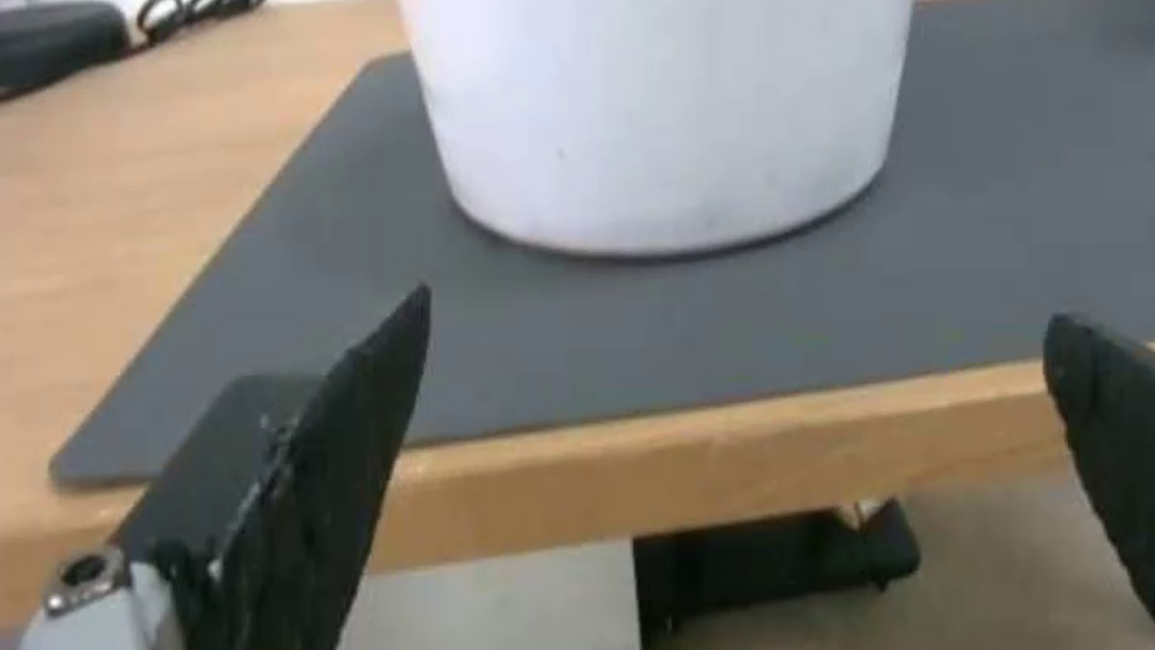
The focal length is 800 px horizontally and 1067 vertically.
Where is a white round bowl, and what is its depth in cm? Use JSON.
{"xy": [658, 41], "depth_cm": 24.9}
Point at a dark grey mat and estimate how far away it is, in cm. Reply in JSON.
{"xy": [1136, 140], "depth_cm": 35.1}
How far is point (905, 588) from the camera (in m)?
1.26
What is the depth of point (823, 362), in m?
0.24
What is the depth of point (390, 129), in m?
0.43
